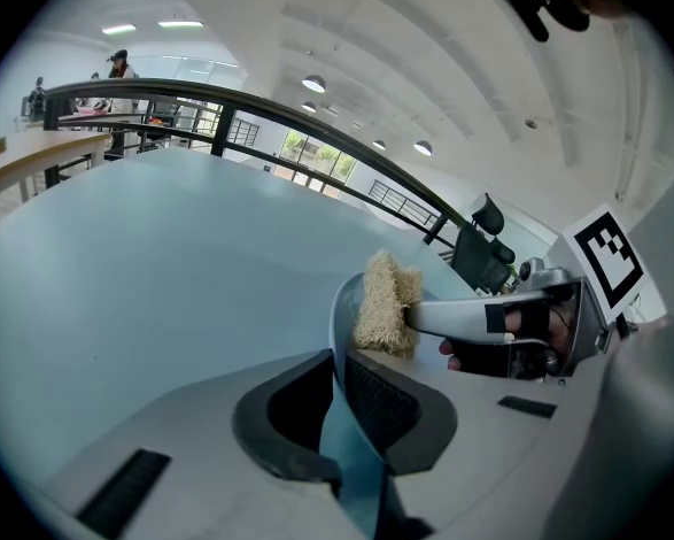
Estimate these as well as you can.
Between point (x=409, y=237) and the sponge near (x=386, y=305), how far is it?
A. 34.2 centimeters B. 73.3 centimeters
B
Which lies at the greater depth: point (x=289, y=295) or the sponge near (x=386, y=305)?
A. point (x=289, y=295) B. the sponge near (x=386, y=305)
A
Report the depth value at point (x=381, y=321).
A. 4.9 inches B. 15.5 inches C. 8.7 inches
A
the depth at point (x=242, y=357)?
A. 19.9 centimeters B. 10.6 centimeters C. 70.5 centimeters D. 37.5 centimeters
B
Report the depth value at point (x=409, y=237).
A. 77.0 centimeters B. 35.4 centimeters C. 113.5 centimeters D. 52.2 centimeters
A
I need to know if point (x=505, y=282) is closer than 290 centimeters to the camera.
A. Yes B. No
A
